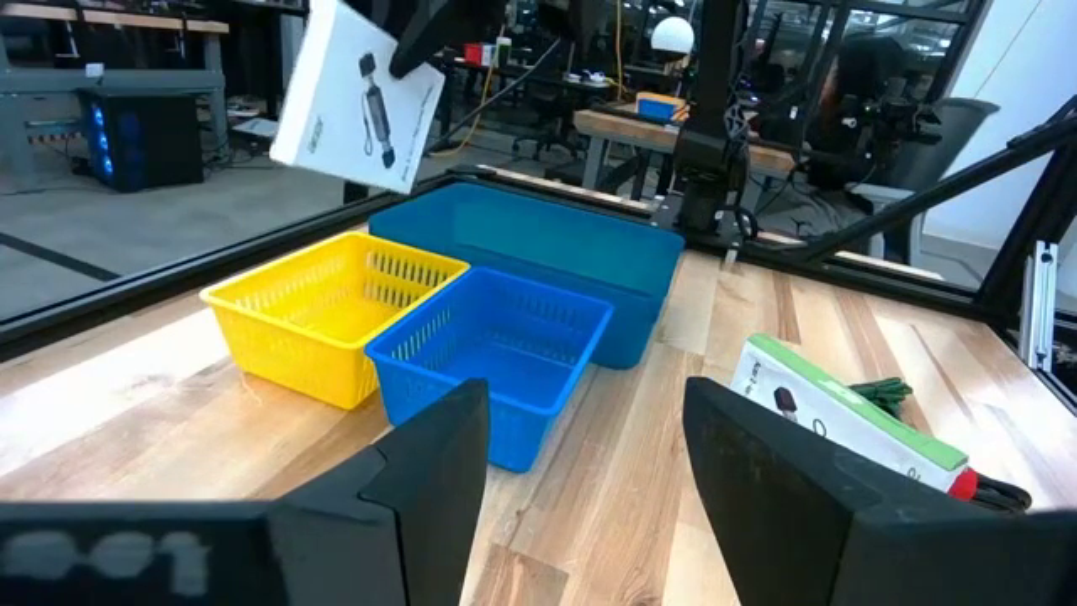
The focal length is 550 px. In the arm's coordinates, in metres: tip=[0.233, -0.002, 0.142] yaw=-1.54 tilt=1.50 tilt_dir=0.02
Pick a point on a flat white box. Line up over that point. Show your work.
Flat white box: pixel (357, 91)
Spot straight below the gripper: below the image
Gap right in the image ≈ -0.119 m
Gap up in the image ≈ 0.227 m
Image right, in the arm's axes = (cos(yaw), sin(yaw)) = (cos(-1.54), sin(-1.54)) = (0.031, -1.000)
Image up, in the arm's axes = (-sin(yaw), cos(yaw)) = (1.000, 0.031)
Move = gap right × image right + gap up × image up = -0.119 × (0.031, -1.000) + 0.227 × (1.000, 0.031) = (0.223, 0.126) m
Goal = tip + move = (0.233, -0.002) + (0.223, 0.126) = (0.456, 0.124) m
Length of the move = √(0.223² + 0.126²) = 0.256 m
Lined up to begin with (within 0.02 m)? 0.256 ≥ 0.02, so no
